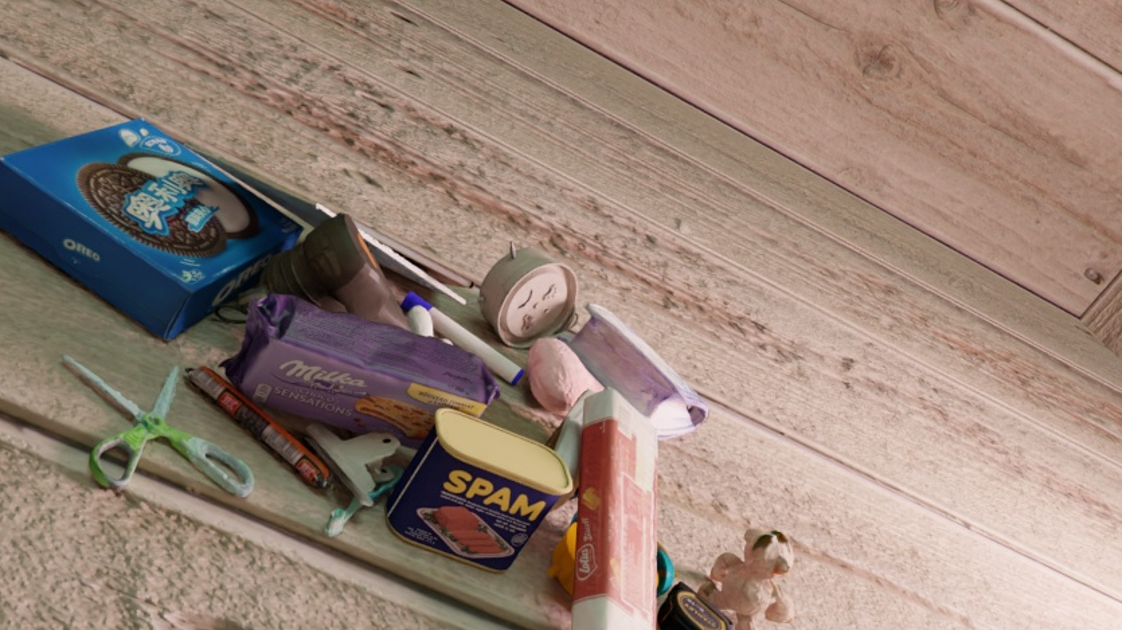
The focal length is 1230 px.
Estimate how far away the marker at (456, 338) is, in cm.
125.0
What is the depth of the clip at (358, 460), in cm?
95.0
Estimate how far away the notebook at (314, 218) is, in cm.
116.0
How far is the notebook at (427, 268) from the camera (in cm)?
124.2
